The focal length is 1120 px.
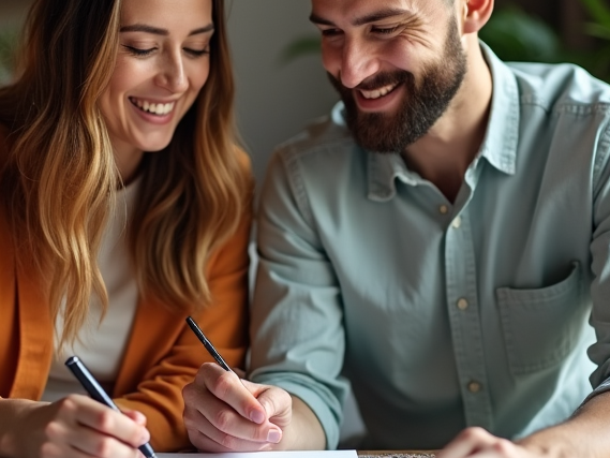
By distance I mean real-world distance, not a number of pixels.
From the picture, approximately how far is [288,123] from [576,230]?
2286mm

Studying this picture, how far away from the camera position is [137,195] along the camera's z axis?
1.66m

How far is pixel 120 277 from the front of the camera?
162 centimetres

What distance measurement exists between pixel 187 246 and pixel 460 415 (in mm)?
464

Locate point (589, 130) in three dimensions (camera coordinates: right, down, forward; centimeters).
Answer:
(38, -13, 151)

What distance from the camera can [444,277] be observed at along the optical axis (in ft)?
5.17

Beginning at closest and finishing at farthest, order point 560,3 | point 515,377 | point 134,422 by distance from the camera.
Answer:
point 134,422
point 515,377
point 560,3

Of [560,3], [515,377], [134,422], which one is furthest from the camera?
[560,3]

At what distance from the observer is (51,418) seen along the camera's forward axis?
1.06 meters

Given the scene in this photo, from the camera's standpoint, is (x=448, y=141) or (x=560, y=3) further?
(x=560, y=3)

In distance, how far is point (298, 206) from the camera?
5.33ft

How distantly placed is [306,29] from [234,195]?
2.15 meters

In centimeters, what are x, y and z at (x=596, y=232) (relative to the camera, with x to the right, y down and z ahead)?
(38, 0, 148)

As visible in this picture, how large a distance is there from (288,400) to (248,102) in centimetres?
251

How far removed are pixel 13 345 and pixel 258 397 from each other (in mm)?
410

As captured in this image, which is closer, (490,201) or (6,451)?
(6,451)

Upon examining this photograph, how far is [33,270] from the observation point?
1.48m

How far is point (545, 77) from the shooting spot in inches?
65.7

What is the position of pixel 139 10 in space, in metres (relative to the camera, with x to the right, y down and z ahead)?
(-0.22, -0.30, 1.51)

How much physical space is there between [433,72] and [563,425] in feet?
1.98

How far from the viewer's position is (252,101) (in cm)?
372

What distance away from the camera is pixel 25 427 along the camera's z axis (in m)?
1.08
